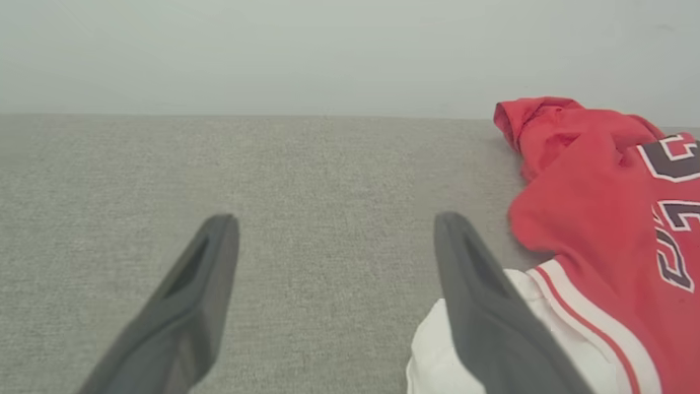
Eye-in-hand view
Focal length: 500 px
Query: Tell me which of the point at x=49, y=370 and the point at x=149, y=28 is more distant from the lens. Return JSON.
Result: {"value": "point at x=149, y=28"}
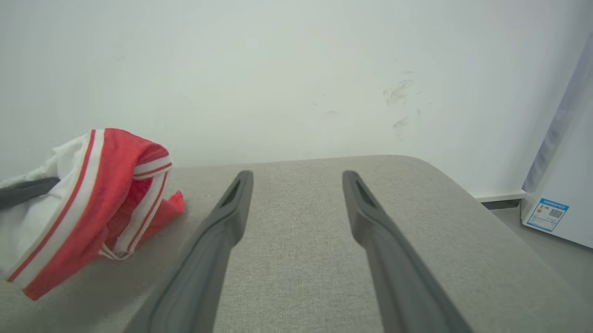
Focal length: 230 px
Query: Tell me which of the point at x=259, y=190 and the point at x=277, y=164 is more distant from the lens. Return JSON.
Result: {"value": "point at x=277, y=164"}
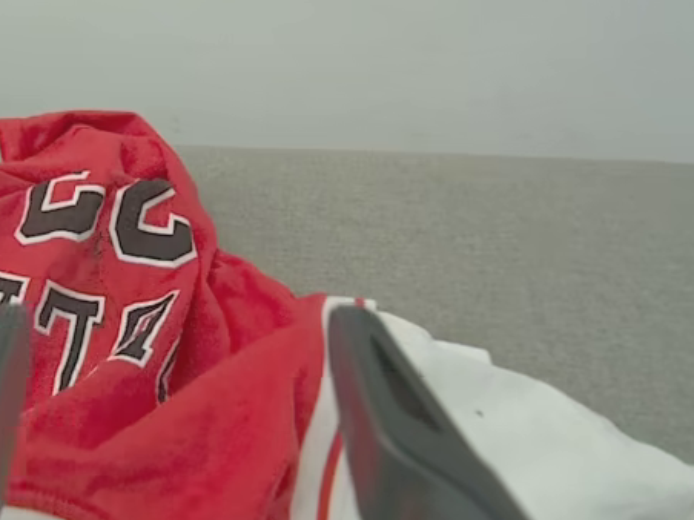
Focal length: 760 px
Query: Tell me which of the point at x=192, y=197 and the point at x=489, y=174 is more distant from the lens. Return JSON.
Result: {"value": "point at x=489, y=174"}
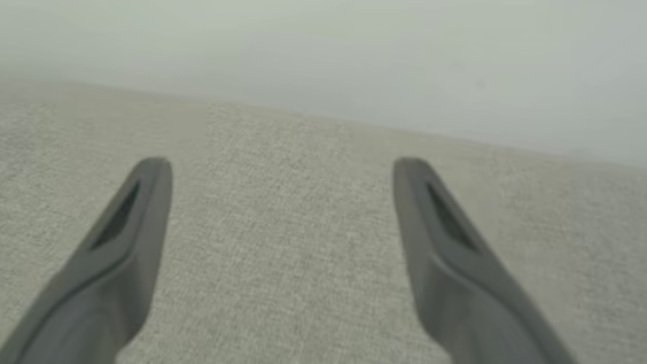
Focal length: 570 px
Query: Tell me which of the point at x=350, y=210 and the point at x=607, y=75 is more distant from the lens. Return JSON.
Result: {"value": "point at x=607, y=75"}
